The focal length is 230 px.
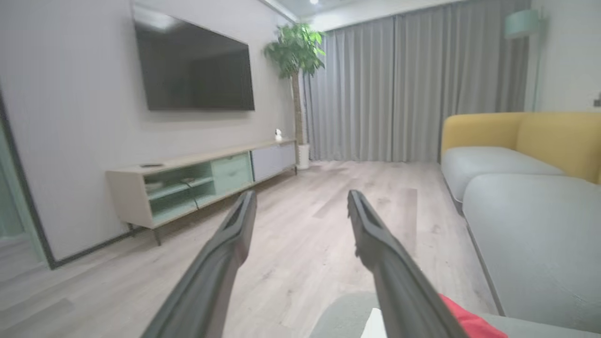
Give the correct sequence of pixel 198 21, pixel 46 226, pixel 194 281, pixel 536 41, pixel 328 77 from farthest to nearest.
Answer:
pixel 328 77 > pixel 536 41 > pixel 198 21 > pixel 46 226 > pixel 194 281

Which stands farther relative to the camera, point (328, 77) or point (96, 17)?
point (328, 77)

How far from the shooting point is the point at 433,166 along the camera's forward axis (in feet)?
10.003

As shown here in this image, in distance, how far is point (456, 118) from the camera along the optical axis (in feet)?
7.966

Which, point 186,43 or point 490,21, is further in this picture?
point 490,21

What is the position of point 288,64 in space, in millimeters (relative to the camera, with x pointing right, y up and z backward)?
(-166, 1531, -3025)

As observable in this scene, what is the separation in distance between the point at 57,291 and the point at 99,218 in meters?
0.523

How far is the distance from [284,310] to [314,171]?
8.220 feet

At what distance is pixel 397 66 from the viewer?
10.808 ft

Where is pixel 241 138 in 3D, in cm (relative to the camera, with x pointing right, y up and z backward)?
(-68.9, 47.6, -264.5)

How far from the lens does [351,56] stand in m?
3.524

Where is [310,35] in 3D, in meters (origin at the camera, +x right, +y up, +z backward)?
(0.124, 1.873, -2.958)

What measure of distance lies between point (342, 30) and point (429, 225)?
328.5 cm

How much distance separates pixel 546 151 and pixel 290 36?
111.83 inches

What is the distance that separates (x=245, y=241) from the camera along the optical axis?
8.8cm

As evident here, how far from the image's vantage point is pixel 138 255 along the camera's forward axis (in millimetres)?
1405

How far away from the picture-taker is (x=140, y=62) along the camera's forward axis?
154.3cm

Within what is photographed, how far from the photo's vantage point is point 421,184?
2376 millimetres

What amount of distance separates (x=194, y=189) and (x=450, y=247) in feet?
6.011

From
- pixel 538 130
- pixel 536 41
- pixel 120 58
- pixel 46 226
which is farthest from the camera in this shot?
pixel 536 41

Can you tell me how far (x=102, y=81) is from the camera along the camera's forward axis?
4.726 ft

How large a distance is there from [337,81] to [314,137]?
3.227 ft

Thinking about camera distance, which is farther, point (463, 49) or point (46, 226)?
point (463, 49)
